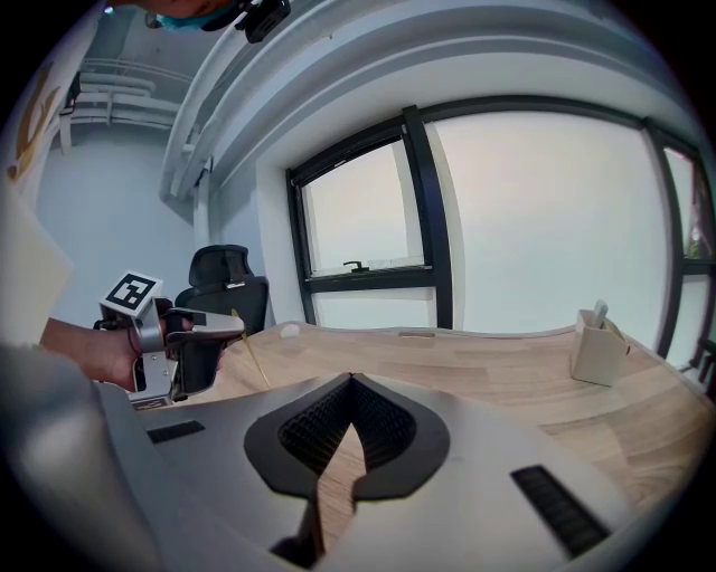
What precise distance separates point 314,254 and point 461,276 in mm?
890

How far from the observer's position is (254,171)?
0.826 meters

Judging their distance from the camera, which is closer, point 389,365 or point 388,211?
point 389,365

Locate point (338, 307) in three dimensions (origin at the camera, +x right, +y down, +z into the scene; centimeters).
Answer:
(-12.3, 11.7, 108.3)

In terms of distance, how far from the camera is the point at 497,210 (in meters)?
0.586

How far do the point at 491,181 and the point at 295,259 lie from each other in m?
1.174

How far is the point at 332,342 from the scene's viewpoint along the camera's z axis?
54.2 cm

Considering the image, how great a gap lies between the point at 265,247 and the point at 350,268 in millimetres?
513

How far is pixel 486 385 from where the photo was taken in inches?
9.59

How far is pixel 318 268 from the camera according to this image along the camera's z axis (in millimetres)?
1128

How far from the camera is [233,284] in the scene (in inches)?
24.65

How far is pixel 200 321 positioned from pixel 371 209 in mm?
896

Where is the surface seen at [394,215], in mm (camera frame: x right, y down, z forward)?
(190, -386, 822)

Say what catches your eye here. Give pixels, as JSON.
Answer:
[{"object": "spoon handle", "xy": [254, 359]}]

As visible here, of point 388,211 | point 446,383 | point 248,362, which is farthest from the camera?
point 388,211

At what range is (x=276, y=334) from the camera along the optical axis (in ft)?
2.167

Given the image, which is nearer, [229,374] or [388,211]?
[229,374]

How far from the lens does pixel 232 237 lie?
1064mm
